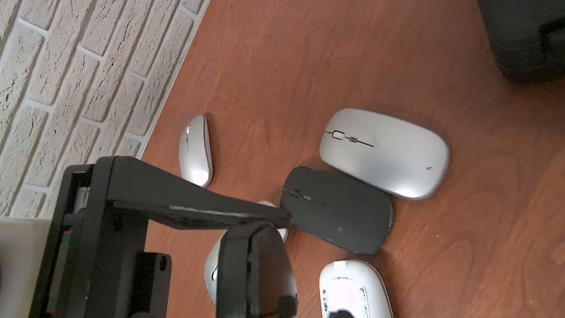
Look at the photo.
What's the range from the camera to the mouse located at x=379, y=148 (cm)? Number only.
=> 27.5
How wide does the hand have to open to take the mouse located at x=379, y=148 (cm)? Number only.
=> 5.8
